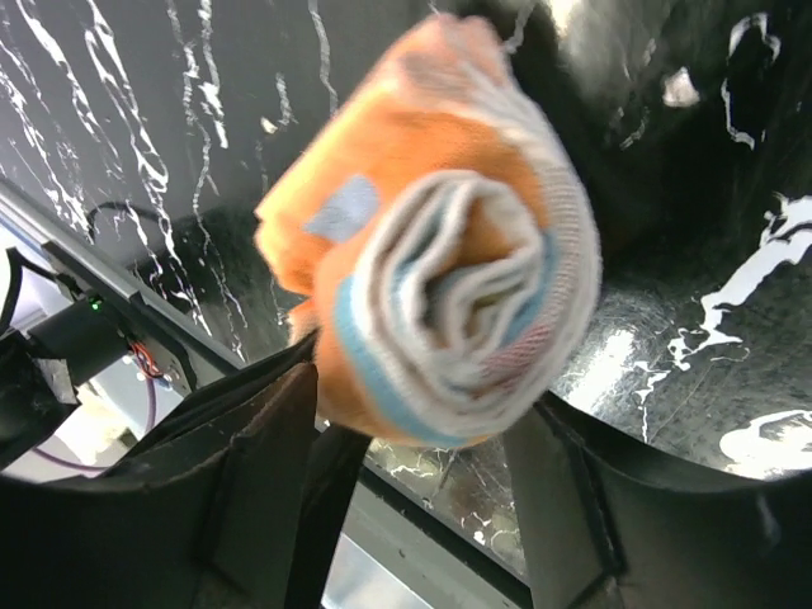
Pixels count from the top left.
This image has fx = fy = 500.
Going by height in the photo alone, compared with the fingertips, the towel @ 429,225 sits higher.
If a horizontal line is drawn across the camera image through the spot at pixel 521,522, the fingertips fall above it.
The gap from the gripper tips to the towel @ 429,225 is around 2.3 inches.
